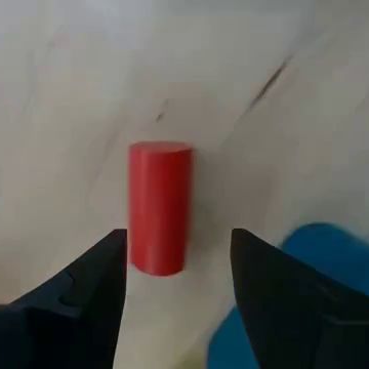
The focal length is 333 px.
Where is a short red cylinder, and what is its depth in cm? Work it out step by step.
Location: (160, 208)
Opposite edges: (128, 209), (190, 209)
Span in the image = 190 - 128 = 62 px
Physical span ≈ 2.9 cm
Distance from the camera = focal length · physical span / span in the image = 333 · 2.9 / 62 = 15.6 cm
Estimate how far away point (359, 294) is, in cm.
6.5
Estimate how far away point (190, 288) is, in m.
0.193
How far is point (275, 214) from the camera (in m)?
0.175
